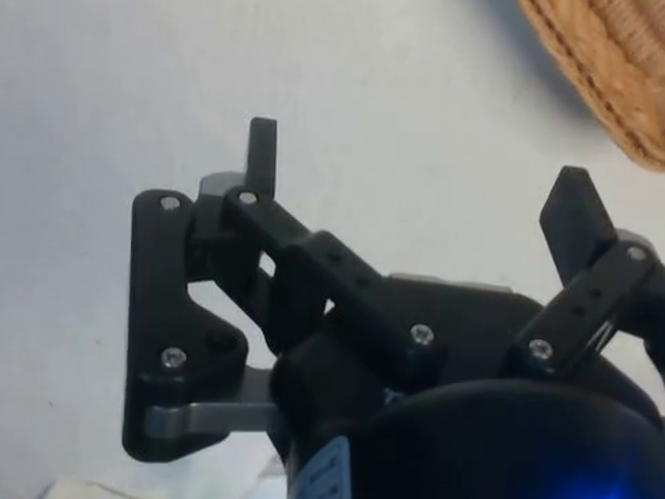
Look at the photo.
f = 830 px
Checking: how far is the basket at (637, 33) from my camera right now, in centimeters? About 50.6 centimeters from the camera.
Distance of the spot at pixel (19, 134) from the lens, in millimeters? Roughly 531 millimeters from the viewpoint.
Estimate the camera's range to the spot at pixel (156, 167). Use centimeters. It's about 55.4 centimeters away.
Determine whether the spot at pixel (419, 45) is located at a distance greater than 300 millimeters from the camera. yes
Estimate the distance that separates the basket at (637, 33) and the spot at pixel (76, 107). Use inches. They're about 13.5 inches apart.
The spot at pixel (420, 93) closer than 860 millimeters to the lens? yes
